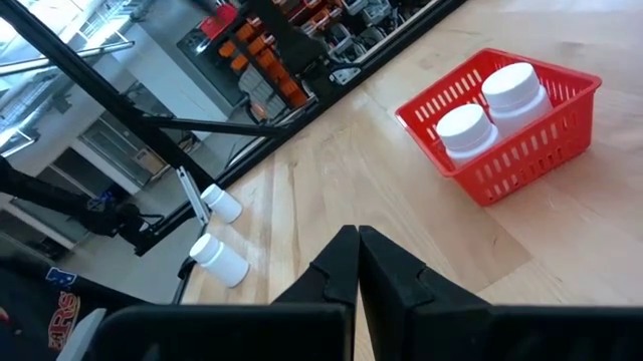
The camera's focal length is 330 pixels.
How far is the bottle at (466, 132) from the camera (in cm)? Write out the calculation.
Actual span ~ 4.0 cm
Edges: (453, 110), (480, 154)
Span in the image = sqrt((480 - 453)**2 + (154 - 110)**2) = 52 px
Distance from the camera = focal length * actual span / span in the image = 330 * 4.0 / 52 = 25.4 cm
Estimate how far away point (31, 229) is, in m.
3.667
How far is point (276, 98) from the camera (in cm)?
301.4
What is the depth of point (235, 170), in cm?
78.3
